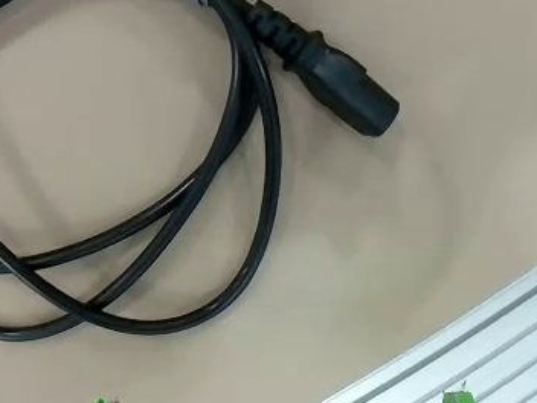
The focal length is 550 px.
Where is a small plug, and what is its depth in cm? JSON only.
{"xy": [337, 81], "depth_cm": 18.1}
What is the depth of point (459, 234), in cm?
22.9
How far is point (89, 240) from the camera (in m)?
0.200
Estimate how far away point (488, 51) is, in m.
0.211
